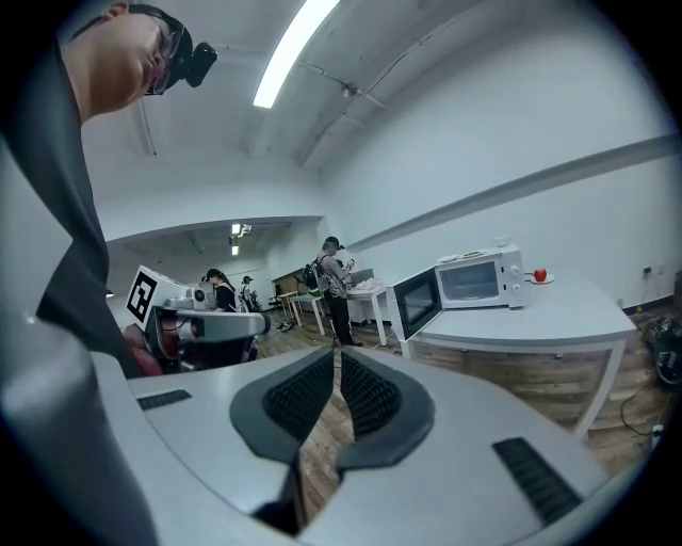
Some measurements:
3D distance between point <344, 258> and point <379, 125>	2.24 m
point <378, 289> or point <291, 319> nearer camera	point <378, 289>
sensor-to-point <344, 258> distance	3.01 m
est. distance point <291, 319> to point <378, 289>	2.99 m
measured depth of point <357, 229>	2.59 m
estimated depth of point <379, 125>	1.77 m
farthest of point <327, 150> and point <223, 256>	point <223, 256>
